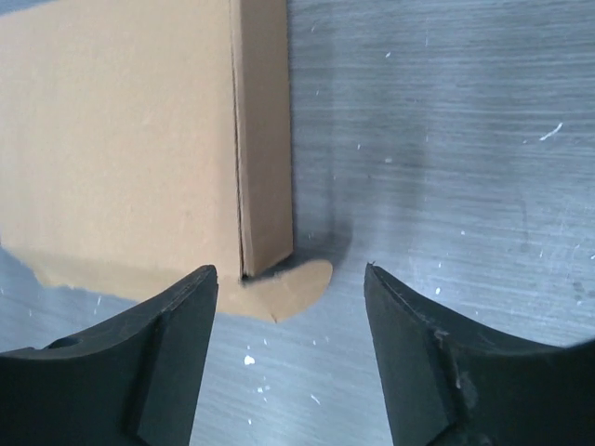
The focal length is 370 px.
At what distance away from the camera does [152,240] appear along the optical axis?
0.25 meters

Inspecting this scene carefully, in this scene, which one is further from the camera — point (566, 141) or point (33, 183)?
point (33, 183)

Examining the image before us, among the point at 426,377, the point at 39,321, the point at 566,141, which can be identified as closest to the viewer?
the point at 426,377

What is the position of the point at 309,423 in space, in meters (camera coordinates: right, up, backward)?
(0.014, -0.163, -0.302)

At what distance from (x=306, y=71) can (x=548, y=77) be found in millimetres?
140

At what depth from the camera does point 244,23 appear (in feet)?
0.65

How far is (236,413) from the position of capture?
33.4 cm

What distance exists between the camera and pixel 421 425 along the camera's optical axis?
3.30 inches

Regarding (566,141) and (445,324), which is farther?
(566,141)

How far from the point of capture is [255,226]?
22.0 cm

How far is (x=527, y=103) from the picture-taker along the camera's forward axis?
0.652ft

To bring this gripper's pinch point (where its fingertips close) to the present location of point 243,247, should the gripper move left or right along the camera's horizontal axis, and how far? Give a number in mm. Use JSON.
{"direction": "left", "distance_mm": 27}

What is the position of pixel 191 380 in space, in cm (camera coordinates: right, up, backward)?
(-3.2, -4.8, -11.3)

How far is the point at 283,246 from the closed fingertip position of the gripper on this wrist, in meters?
0.11

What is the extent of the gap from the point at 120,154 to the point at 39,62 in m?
0.10

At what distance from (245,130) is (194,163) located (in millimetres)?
39

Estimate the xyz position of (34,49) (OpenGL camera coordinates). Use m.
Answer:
(-0.185, 0.128, -0.260)

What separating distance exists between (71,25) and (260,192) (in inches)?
6.79

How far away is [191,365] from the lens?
114 millimetres

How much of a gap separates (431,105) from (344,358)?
188mm

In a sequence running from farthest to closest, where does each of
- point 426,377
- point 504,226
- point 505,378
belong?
point 504,226, point 426,377, point 505,378

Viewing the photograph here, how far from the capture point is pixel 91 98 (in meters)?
0.24

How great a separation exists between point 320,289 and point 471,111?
0.15m

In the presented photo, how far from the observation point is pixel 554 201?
202mm

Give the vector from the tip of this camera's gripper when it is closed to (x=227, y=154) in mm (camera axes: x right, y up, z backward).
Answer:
(-35, 59, -60)

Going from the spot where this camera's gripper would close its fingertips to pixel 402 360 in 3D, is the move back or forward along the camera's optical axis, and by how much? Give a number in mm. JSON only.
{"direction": "back", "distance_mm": 51}

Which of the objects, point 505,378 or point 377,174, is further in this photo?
point 377,174
